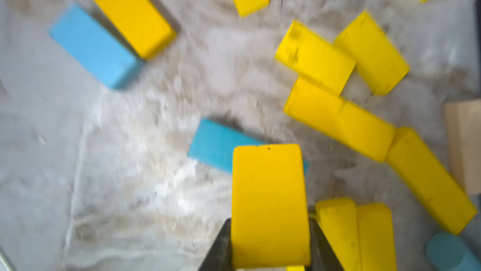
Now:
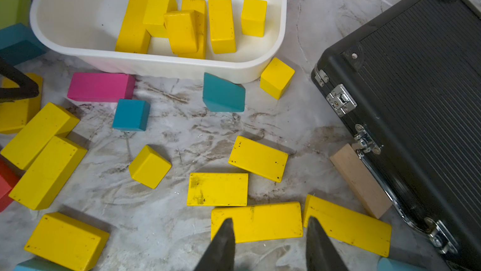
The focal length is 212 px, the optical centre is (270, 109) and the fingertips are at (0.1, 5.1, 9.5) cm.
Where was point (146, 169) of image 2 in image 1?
out of view
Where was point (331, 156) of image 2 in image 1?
[447, 103]
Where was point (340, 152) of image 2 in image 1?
[465, 104]
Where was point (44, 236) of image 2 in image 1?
out of view
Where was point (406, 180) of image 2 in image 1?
out of view
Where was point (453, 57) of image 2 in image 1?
out of view
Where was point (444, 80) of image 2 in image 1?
out of view
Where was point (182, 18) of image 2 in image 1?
out of view
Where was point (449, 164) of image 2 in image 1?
out of view
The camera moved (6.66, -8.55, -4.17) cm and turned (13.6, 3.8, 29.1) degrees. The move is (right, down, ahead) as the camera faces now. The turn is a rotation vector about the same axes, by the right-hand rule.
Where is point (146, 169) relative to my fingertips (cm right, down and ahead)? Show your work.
Match in image 1: out of view, so can't triangulate
Depth by eye: about 21.6 cm
Right of the camera: about -12.7 cm
Down from the camera: about 5.8 cm
From the fingertips = (right, down, depth) - fingertips = (-12.7, 5.8, 21.6) - (0.1, 5.1, 9.5) = (-12.8, 0.7, 12.1) cm
Between the fingers? no
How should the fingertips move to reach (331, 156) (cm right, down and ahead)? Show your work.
Match in image 1: (447, 103)
Lens distortion: small
Corrected for the turn = (447, 103) rotated by (-13.6, -3.8, -29.1) degrees = (410, 74)
Disparity in y = 74 - 156 = -82 px
Pixels from centre = 74 - 109 = -35 px
Depth = (focal length * move down - pixels from centre * move ahead) / disparity = (212 * (-8.55) - (-35) * (-4.17)) / (-82) = (-1812.6 - 145.95) / (-82) = -1958.55 / (-82) = 23.9 cm
Right of the camera: about 6.8 cm
Down from the camera: about 5.0 cm
From the fingertips = (right, down, depth) - fingertips = (6.8, 5.0, 23.9) - (0.1, 5.1, 9.5) = (6.7, -0.1, 14.4) cm
Between the fingers? no
